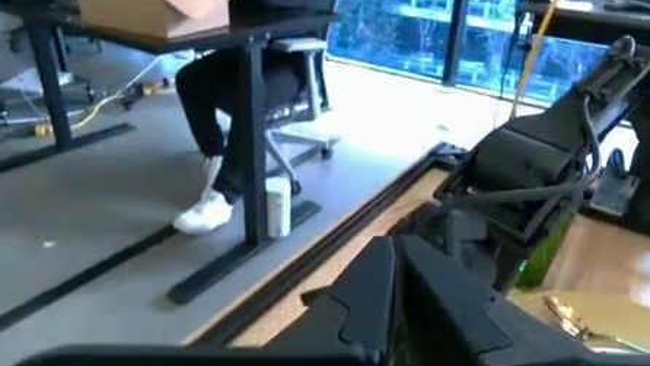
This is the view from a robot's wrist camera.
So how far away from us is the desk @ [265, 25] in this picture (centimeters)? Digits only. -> 135.9
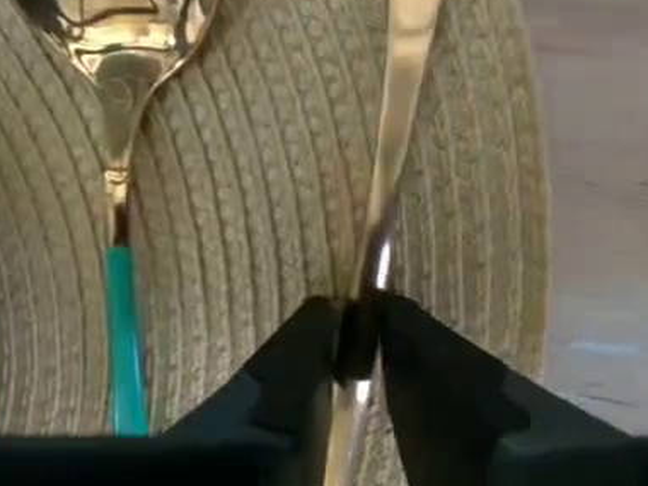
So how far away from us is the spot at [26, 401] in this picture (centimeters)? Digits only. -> 11.0
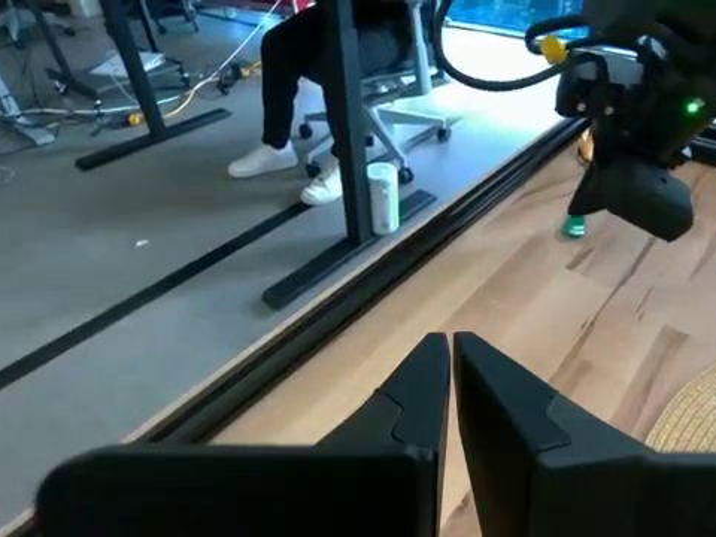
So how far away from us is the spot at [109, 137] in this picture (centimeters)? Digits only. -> 248.4
